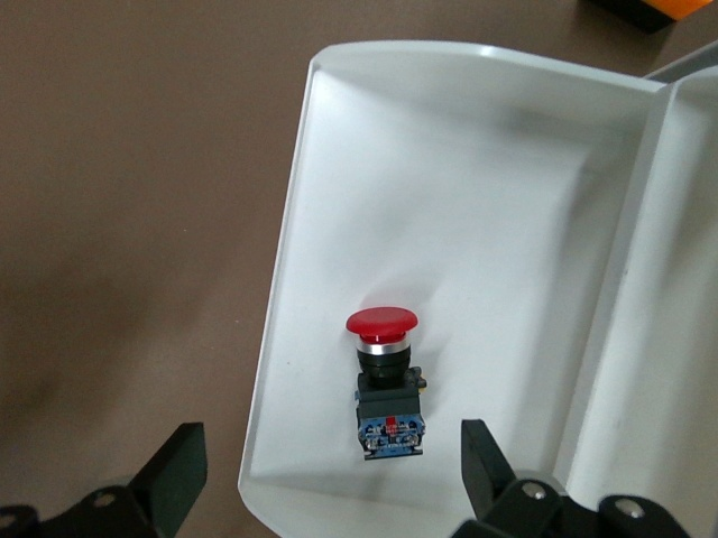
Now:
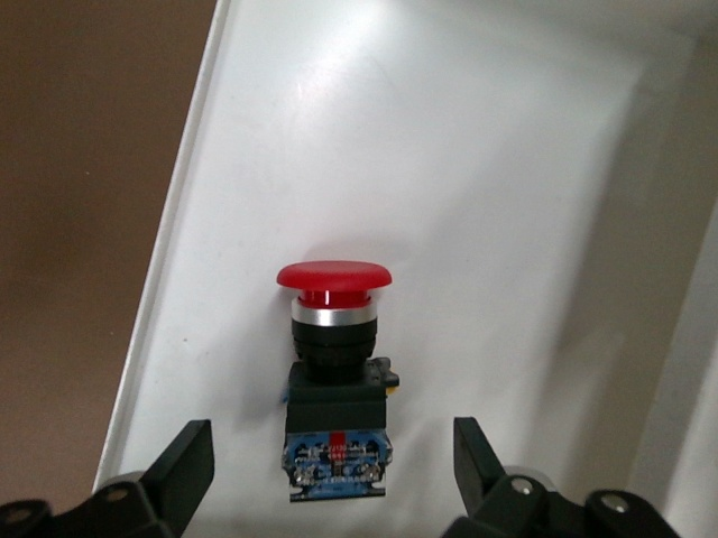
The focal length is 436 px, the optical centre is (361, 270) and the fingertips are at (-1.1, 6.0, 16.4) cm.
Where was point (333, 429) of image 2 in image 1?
[387, 415]
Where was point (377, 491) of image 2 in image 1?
[417, 451]
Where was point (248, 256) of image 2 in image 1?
[324, 307]
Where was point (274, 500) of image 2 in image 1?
[354, 459]
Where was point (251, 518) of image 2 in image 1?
[339, 471]
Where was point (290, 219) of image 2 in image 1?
[349, 281]
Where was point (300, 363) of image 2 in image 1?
[363, 375]
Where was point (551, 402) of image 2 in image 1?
[532, 394]
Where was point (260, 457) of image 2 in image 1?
[343, 432]
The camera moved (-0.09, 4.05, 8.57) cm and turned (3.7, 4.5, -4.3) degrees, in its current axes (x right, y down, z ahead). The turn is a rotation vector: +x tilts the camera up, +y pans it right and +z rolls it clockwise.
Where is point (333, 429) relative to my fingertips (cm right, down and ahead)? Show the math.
Match in image 1: (387, 415)
Lens distortion: small, but the point shifts too little to triangulate reliably
Depth by eye: about 14.0 cm
Right of the camera = (x - centre x) * depth / focal length = (333 - 361) * 14.0 / 436 = -0.9 cm
Down from the camera = (y - centre y) * depth / focal length = (429 - 270) * 14.0 / 436 = 5.1 cm
From the fingertips = (right, down, depth) - fingertips = (-0.9, 5.1, 14.0) - (-1.1, 6.0, 16.4) = (0.2, -0.9, -2.4) cm
Would closing now pinch that exact spot? maybe
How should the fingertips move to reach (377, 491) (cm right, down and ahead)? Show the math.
Match in image 1: (417, 451)
Lens distortion: small
Corrected for the turn = (417, 451) rotated by (-3.7, -4.5, 4.3) degrees = (369, 486)
Disparity in x = 369 - 377 = -8 px, too small to triangulate
Depth by eye: about 14.5 cm
Right of the camera = (x - centre x) * depth / focal length = (377 - 361) * 14.5 / 436 = 0.5 cm
Down from the camera = (y - centre y) * depth / focal length = (491 - 270) * 14.5 / 436 = 7.3 cm
From the fingertips = (right, down, depth) - fingertips = (0.5, 7.3, 14.5) - (-1.1, 6.0, 16.4) = (1.6, 1.3, -1.9) cm
Would closing now pinch that exact spot? maybe
